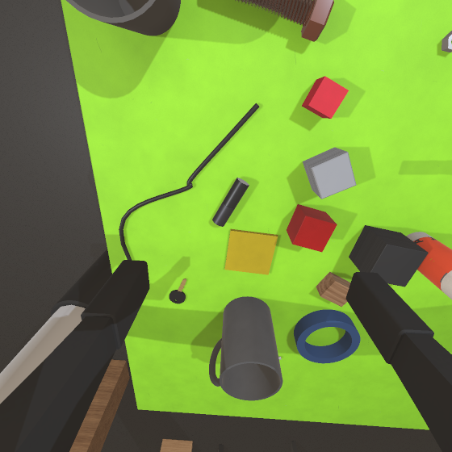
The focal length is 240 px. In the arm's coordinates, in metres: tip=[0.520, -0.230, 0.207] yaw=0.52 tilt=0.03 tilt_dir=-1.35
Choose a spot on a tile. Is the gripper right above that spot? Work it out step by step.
Tile: pixel (250, 251)
Going straight down, the gripper lands at: (239, 166)
Gap right in the picture ≈ 0.025 m
Gap up in the picture ≈ -0.120 m
Picture right, in the arm's axes = (cos(yaw), sin(yaw)) = (cos(0.52), sin(0.52)) = (0.868, 0.497)
Picture up, in the arm's axes = (-sin(yaw), cos(yaw)) = (-0.497, 0.868)
Move = gap right × picture right + gap up × picture up = 0.025 × (0.868, 0.497) + (-0.120) × (-0.497, 0.868) = (0.081, -0.092) m
Goal = tip + move = (0.520, -0.230) + (0.081, -0.092) = (0.601, -0.322) m
Distance to move = √(0.081² + (-0.092)²) = 0.123 m
Lined up (within 0.02 m)? 0.123 ≥ 0.02, so no
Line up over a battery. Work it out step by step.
Battery: pixel (230, 202)
Going straight down, the gripper lands at: (239, 166)
Gap right in the picture ≈ -0.009 m
Gap up in the picture ≈ -0.042 m
Picture right, in the arm's axes = (cos(yaw), sin(yaw)) = (cos(0.52), sin(0.52)) = (0.868, 0.497)
Picture up, in the arm's axes = (-sin(yaw), cos(yaw)) = (-0.497, 0.868)
Move = gap right × picture right + gap up × picture up = -0.009 × (0.868, 0.497) + (-0.042) × (-0.497, 0.868) = (0.013, -0.041) m
Goal = tip + move = (0.520, -0.230) + (0.013, -0.041) = (0.533, -0.271) m
Distance to move = √(0.013² + (-0.041)²) = 0.043 m
Lined up to begin with (within 0.02 m)? 0.043 ≥ 0.02, so no
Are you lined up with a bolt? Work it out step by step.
Bolt: pixel (300, 13)
Going straight down, the gripper lands at: (239, 166)
Gap right in the picture ≈ 0.045 m
Gap up in the picture ≈ 0.143 m
Picture right, in the arm's axes = (cos(yaw), sin(yaw)) = (cos(0.52), sin(0.52)) = (0.868, 0.497)
Picture up, in the arm's axes = (-sin(yaw), cos(yaw)) = (-0.497, 0.868)
Move = gap right × picture right + gap up × picture up = 0.045 × (0.868, 0.497) + 0.143 × (-0.497, 0.868) = (-0.032, 0.146) m
Goal = tip + move = (0.520, -0.230) + (-0.032, 0.146) = (0.488, -0.084) m
Distance to move = √((-0.032)² + 0.146²) = 0.149 m
Lined up (within 0.02 m)? 0.149 ≥ 0.02, so no
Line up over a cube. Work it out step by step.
Cube: pixel (329, 172)
Going straight down, the gripper lands at: (239, 166)
Gap right in the picture ≈ 0.097 m
Gap up in the picture ≈ 0.006 m, after correcting for the viewing angle (in raw pixels, the point is below the landing spot)
Picture right, in the arm's axes = (cos(yaw), sin(yaw)) = (cos(0.52), sin(0.52)) = (0.868, 0.497)
Picture up, in the arm's axes = (-sin(yaw), cos(yaw)) = (-0.497, 0.868)
Move = gap right × picture right + gap up × picture up = 0.097 × (0.868, 0.497) + 0.006 × (-0.497, 0.868) = (0.081, 0.053) m
Goal = tip + move = (0.520, -0.230) + (0.081, 0.053) = (0.601, -0.177) m
Distance to move = √(0.081² + 0.053²) = 0.097 m
Lined up to begin with (within 0.02 m)? 0.097 ≥ 0.02, so no
